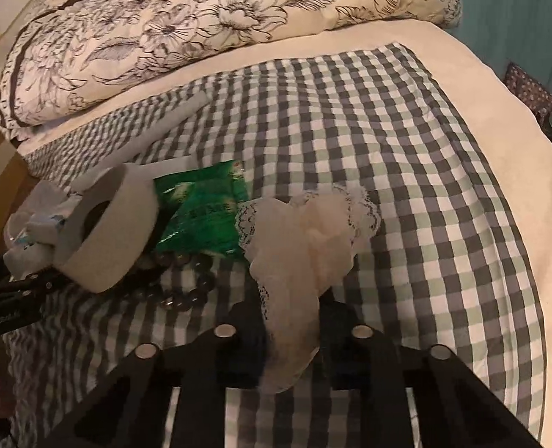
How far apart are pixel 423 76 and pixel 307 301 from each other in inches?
9.19

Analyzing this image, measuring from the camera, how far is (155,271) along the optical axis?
0.165 m

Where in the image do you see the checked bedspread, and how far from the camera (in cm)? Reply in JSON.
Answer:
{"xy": [377, 134], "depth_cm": 17.9}

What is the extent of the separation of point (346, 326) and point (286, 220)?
4.5 cm

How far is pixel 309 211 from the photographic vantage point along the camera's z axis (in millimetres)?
104

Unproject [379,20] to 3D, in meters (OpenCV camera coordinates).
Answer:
(0.177, -0.359, 0.328)

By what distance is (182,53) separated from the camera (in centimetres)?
32.5

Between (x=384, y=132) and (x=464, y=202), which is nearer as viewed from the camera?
(x=464, y=202)

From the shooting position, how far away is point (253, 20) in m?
0.301

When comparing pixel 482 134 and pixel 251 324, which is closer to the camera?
pixel 251 324

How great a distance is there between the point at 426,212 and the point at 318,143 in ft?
0.307

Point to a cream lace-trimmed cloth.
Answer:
[306, 252]

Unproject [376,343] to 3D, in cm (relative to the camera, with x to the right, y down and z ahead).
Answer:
(3.1, 3.8, 7.2)

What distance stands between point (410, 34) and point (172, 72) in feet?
1.269

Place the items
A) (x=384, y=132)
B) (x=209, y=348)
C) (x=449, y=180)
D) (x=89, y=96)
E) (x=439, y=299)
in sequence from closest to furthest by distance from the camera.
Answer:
1. (x=209, y=348)
2. (x=439, y=299)
3. (x=449, y=180)
4. (x=384, y=132)
5. (x=89, y=96)

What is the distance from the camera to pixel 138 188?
13.7 centimetres

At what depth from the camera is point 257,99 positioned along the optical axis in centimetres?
22.9

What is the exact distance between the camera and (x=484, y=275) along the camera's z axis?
0.353ft

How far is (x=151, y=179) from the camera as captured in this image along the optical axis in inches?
6.30
